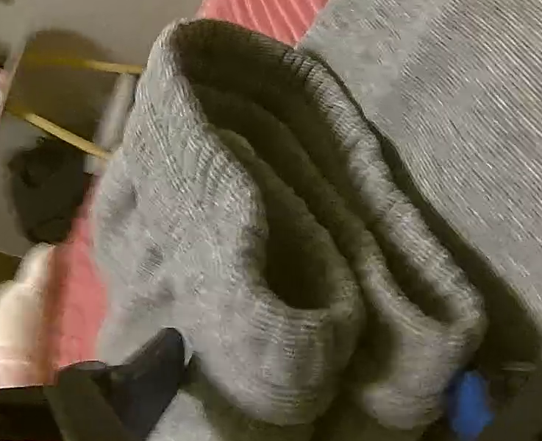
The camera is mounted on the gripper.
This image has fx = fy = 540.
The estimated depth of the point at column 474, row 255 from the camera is 0.131 m.
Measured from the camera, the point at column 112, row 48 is 1.996 m away.
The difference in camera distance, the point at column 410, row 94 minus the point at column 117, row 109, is -1.808 m.
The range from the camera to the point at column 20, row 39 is 1.898 m.
